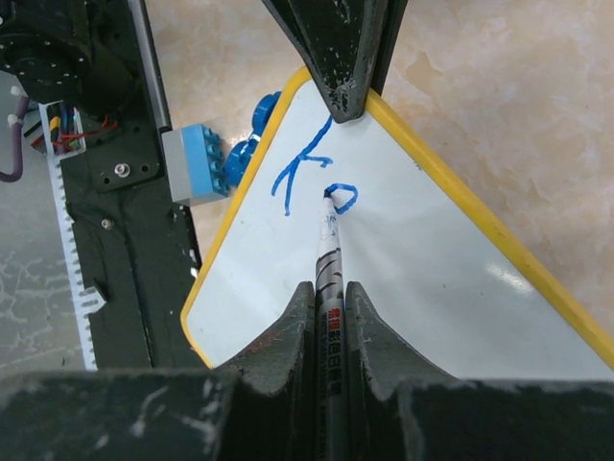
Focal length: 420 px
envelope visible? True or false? false
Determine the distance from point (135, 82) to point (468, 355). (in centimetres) around 39.1 centimetres
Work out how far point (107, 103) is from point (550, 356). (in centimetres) around 40.3 centimetres
